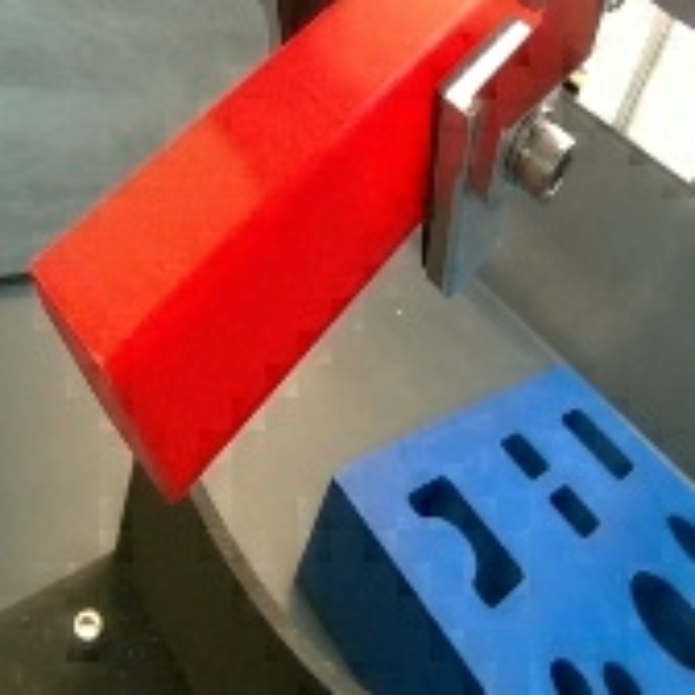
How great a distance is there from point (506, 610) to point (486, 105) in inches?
7.57

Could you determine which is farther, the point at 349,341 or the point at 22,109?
the point at 349,341

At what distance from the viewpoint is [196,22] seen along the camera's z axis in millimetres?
460

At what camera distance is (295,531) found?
32.0 cm

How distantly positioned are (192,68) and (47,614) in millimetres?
309

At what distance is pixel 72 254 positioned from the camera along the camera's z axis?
99 millimetres

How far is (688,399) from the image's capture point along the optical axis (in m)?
0.513

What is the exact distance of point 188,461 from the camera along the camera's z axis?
0.106m

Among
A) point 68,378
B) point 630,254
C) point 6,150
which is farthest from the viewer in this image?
point 630,254

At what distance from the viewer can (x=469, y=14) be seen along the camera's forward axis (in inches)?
4.56

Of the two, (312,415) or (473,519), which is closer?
(473,519)

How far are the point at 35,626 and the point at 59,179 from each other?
0.211 meters

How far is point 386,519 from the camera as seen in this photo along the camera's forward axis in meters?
0.272

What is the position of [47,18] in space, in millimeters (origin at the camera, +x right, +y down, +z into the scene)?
(-179, -148, 377)

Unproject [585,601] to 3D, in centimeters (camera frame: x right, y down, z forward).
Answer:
(10.5, 8.4, 28.7)

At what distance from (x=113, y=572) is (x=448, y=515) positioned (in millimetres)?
149

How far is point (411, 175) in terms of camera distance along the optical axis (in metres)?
0.120

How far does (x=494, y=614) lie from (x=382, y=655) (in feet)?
0.154

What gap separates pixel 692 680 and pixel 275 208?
272mm

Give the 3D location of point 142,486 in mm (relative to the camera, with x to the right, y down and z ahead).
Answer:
(-76, 39, 244)

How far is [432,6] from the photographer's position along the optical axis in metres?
0.117

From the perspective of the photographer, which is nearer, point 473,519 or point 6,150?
point 473,519

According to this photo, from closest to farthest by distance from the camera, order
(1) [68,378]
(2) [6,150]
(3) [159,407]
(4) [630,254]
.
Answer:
(3) [159,407] < (1) [68,378] < (2) [6,150] < (4) [630,254]
